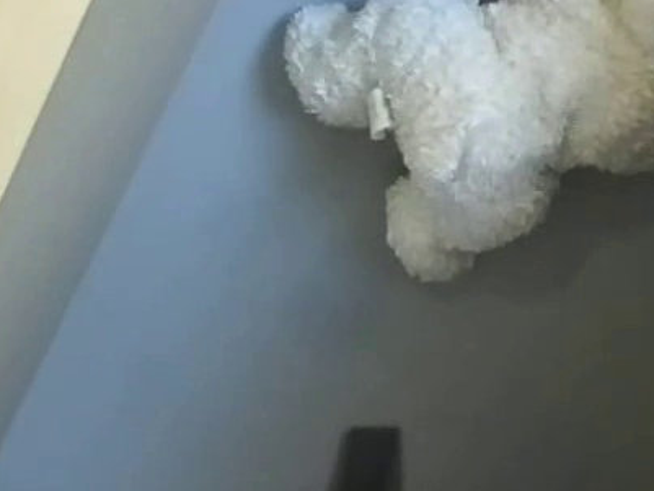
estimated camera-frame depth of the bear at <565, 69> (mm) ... 430
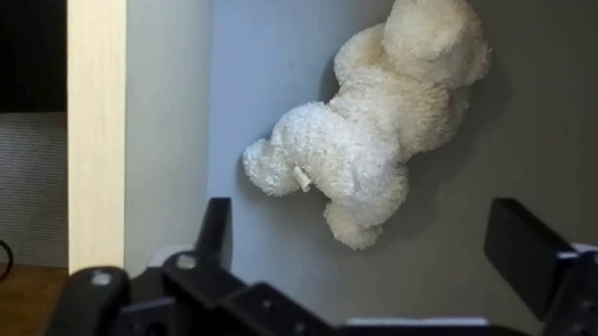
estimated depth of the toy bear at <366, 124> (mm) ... 314
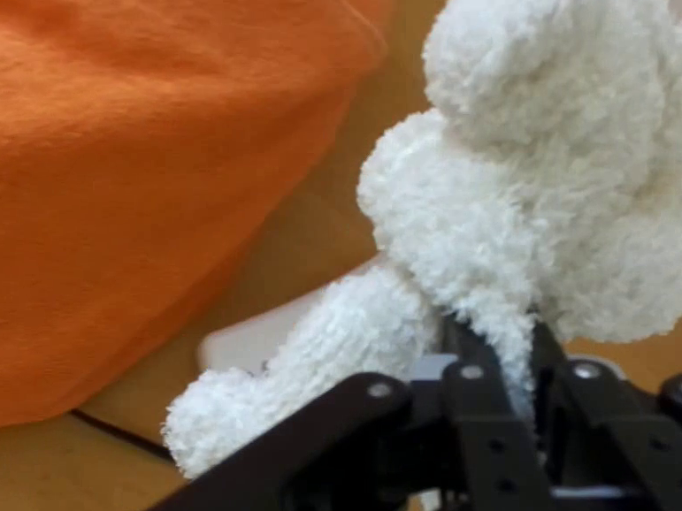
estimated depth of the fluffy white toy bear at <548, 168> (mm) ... 138
